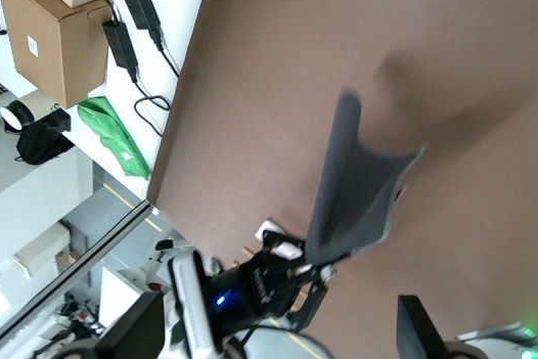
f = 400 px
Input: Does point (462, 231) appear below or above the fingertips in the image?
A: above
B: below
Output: A
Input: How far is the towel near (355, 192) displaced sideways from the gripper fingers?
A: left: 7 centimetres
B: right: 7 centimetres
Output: B
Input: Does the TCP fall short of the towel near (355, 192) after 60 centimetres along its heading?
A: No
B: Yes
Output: A
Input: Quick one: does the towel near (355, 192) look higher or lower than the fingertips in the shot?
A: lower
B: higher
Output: B
